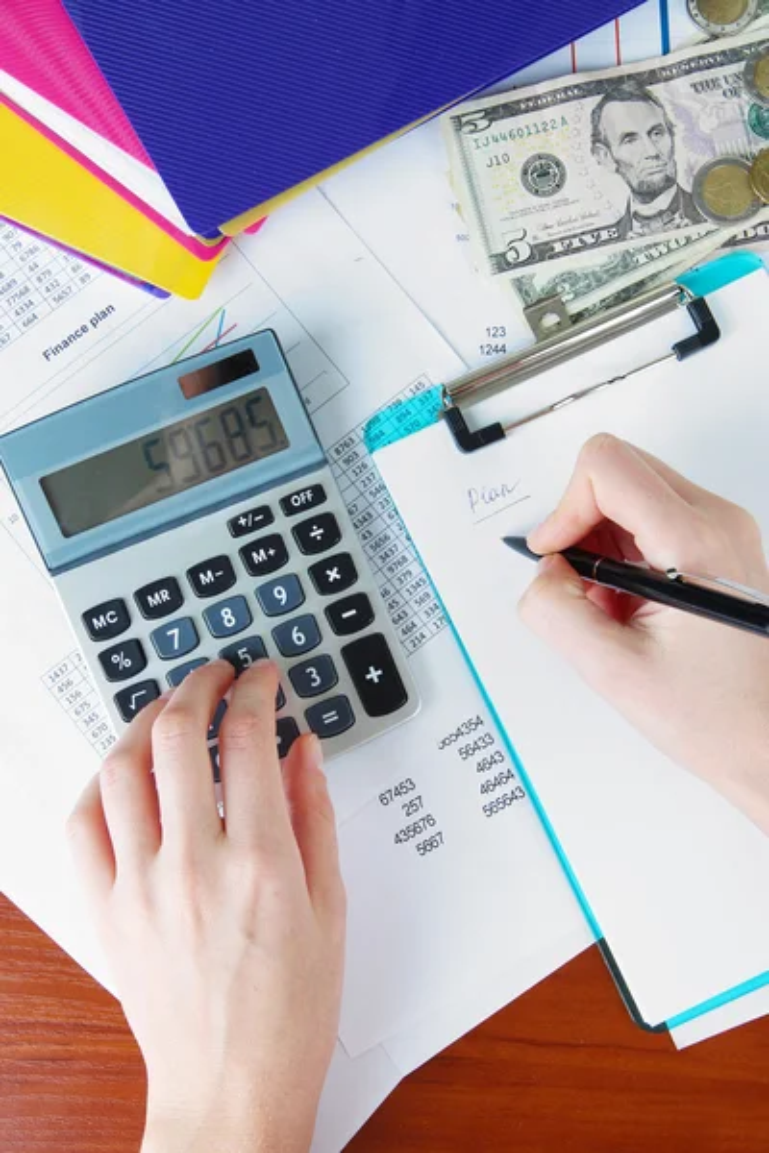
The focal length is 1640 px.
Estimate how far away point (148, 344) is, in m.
0.62
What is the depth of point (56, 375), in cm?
62.2
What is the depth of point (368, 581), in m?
0.61
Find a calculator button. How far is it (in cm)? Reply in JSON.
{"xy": [375, 675], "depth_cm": 60.5}
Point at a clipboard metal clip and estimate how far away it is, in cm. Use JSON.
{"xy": [568, 352], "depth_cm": 62.0}
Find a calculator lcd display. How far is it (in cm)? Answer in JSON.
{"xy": [164, 462], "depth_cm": 60.6}
